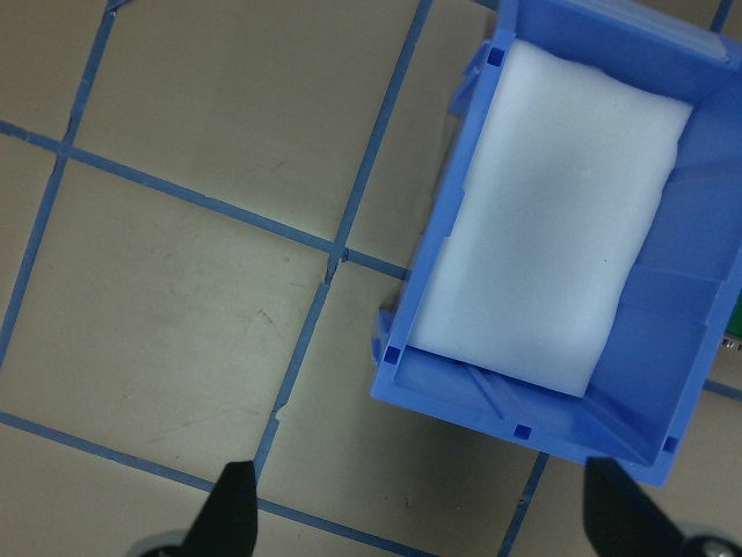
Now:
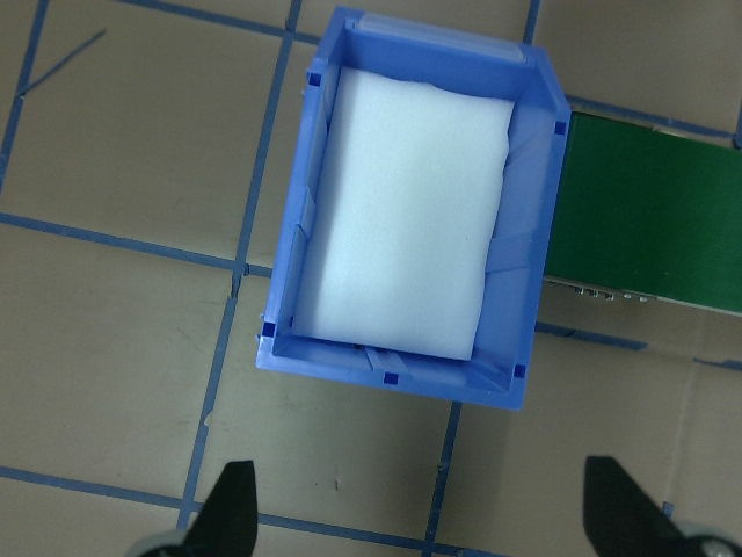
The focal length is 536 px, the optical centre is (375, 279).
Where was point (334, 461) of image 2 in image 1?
[409, 476]
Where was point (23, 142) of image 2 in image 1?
[110, 69]
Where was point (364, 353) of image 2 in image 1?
[474, 380]
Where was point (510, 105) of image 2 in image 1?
[688, 108]
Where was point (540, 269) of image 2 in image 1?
[721, 332]
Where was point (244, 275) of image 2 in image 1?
[341, 261]
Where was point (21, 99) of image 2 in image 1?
[112, 15]
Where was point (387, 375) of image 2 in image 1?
[519, 427]
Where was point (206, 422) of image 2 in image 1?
[278, 416]
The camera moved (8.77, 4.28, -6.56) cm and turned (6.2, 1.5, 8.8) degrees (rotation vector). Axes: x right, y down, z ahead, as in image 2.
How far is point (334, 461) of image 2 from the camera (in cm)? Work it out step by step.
Match in image 1: (409, 476)
Lens distortion: small
Corrected for the turn = (409, 476) rotated by (-6.2, -1.5, -8.8) degrees = (432, 537)
Parallax in x = 432 - 334 = 98 px
Pixels from centre = 432 - 375 = 57 px
Depth = (focal length * move right - pixels from centre * move ahead) / parallax = (536 * 8.77 - 57 * (-6.56)) / 98 = (4700.72 - (-373.92)) / 98 = 5074.64 / 98 = 51.8 cm
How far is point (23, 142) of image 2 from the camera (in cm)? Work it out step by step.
Match in image 1: (110, 69)
Lens distortion: small
Corrected for the turn = (110, 69) rotated by (-6.2, -1.5, -8.8) degrees = (77, 173)
Parallax in x = 77 - 23 = 54 px
Pixels from centre = 77 - 375 = -298 px
Depth = (focal length * move right - pixels from centre * move ahead) / parallax = (536 * 8.77 - (-298) * (-6.56)) / 54 = (4700.72 - 1954.88) / 54 = 2745.84 / 54 = 50.8 cm
